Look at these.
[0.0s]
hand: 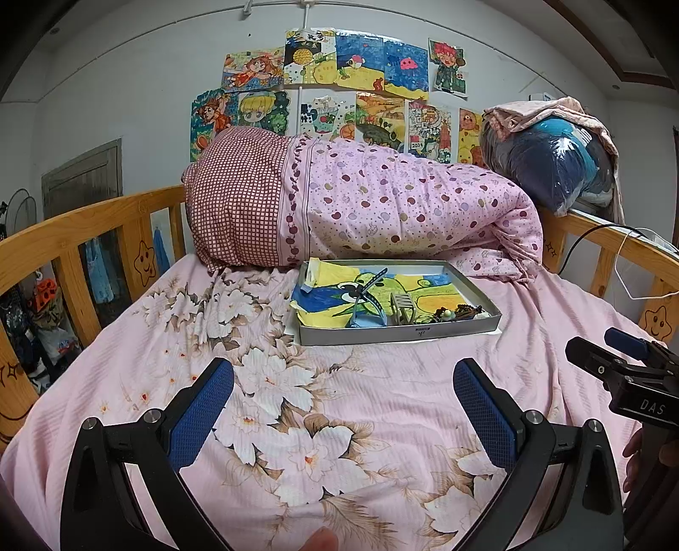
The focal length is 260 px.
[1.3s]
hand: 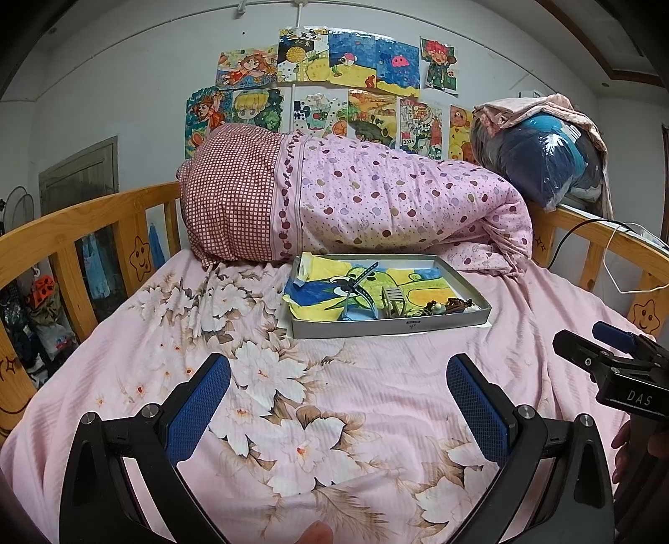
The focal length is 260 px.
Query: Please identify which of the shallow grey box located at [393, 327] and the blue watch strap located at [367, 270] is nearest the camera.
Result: The shallow grey box is in front.
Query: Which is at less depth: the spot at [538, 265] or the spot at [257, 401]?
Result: Looks like the spot at [257, 401].
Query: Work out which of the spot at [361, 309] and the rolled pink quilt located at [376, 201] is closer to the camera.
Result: The spot at [361, 309] is closest.
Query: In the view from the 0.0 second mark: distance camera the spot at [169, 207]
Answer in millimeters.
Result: Roughly 579 millimeters.
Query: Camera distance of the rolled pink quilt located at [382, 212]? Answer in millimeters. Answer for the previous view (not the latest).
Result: Close to 545 millimeters.
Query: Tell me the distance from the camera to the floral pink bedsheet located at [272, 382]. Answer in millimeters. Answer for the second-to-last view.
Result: It's 299 millimeters away.
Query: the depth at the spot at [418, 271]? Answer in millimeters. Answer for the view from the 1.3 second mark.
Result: I'd say 601 millimeters.
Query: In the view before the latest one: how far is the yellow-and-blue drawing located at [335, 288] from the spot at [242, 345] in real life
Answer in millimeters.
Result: The distance is about 241 millimeters.
